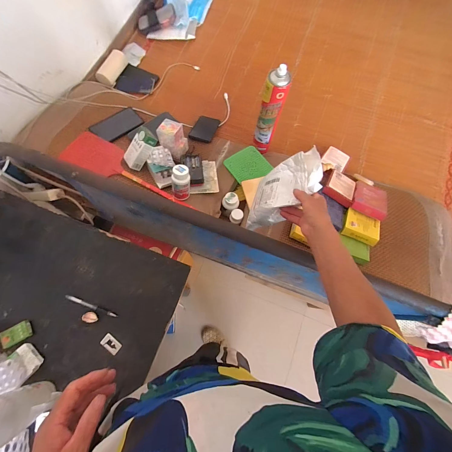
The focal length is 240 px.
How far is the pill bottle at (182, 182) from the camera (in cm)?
66.1
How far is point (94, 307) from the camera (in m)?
0.57
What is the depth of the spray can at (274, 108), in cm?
74.8
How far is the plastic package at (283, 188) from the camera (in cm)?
56.2
